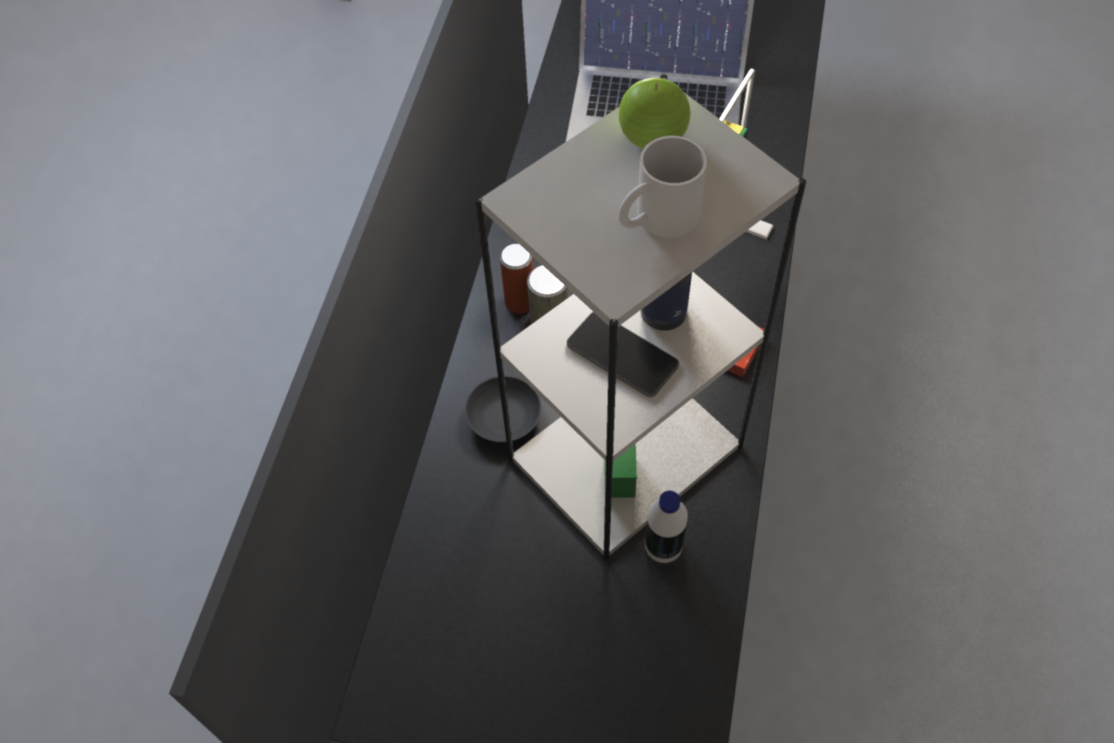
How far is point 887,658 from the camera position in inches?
92.24

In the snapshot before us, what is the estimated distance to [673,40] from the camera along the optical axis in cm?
218.1

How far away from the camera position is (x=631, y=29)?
2178 millimetres

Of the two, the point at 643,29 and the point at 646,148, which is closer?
the point at 646,148

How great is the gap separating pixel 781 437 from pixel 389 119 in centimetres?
144.2

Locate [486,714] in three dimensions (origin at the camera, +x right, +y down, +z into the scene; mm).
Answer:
(-99, 483, 1585)

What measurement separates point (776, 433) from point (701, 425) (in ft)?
2.867

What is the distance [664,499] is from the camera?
1.581m

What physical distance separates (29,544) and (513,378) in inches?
53.51

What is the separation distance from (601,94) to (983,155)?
1381 millimetres

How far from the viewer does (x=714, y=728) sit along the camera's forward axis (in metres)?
1.567

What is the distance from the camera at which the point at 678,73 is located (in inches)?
87.56

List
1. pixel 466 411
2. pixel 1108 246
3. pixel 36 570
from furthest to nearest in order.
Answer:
pixel 1108 246
pixel 36 570
pixel 466 411

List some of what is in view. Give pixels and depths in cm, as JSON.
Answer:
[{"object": "phone", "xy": [633, 355], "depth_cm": 150.6}, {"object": "bowl", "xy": [490, 408], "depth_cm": 184.6}]

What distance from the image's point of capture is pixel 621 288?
1196mm

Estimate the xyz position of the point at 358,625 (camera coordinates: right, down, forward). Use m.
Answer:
(-0.402, 0.515, 2.280)

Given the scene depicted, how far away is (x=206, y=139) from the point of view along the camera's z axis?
10.421 ft

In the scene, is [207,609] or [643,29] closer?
[207,609]
